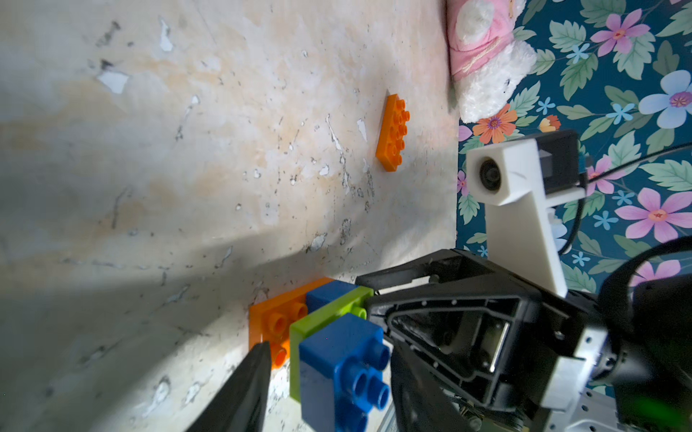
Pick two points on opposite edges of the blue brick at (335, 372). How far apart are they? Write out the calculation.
Physical size ≈ 3.1 cm
Opposite edges: (300, 372), (381, 372)
Size in the image = 381 − 300 = 81 px
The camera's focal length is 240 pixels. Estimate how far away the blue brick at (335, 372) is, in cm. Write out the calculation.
Distance from the camera = focal length × physical size / size in the image = 240 × 3.1 / 81 = 9.2 cm
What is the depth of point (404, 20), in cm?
26.8
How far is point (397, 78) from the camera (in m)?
0.260
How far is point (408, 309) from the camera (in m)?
0.124
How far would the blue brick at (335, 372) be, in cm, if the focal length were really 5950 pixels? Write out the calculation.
Distance from the camera = focal length × physical size / size in the image = 5950 × 3.1 / 81 = 227.7 cm
